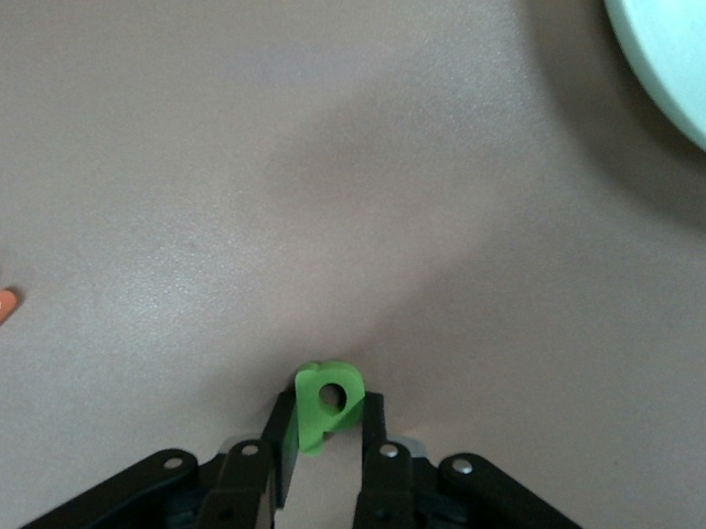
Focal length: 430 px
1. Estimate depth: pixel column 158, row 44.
The depth is 0.142 m.
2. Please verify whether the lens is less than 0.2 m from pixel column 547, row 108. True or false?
true
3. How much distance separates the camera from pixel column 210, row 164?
That's 0.147 m.
